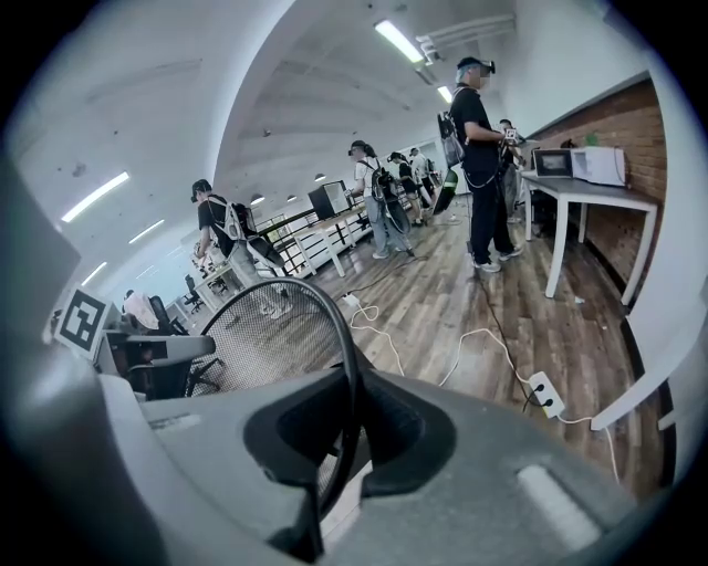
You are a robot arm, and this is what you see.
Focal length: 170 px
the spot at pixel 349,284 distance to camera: 207cm
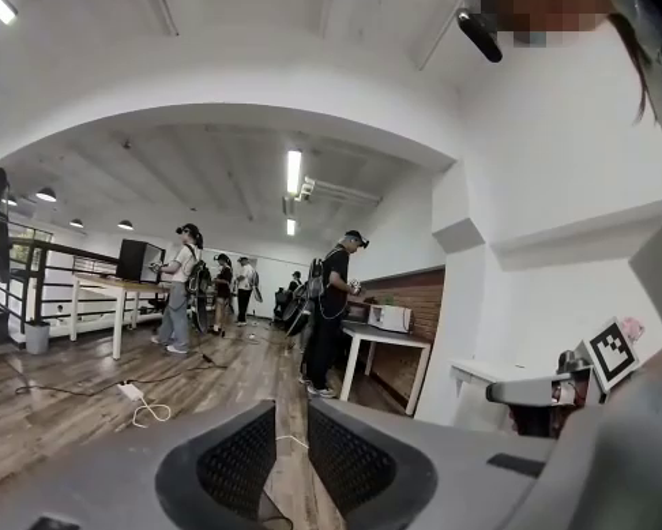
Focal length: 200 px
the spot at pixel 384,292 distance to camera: 301cm
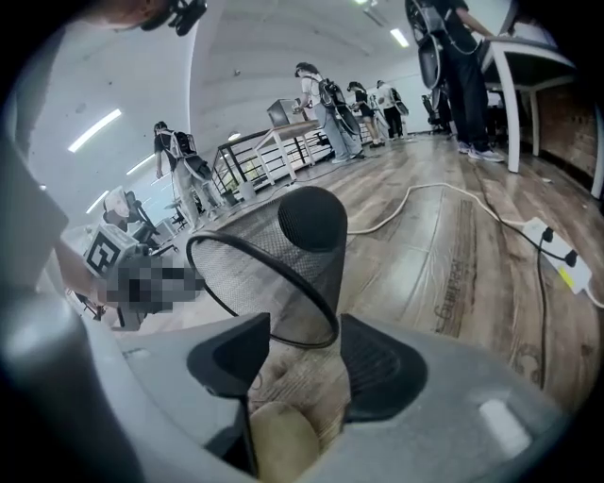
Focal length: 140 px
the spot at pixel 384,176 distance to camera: 76cm
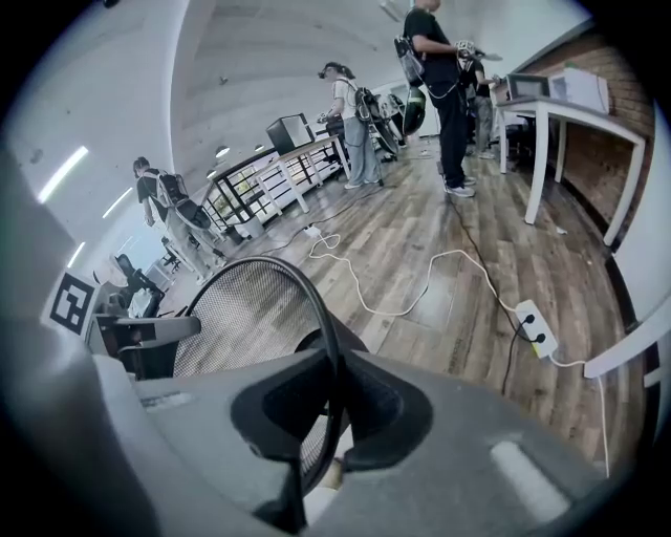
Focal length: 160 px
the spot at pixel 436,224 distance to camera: 93cm
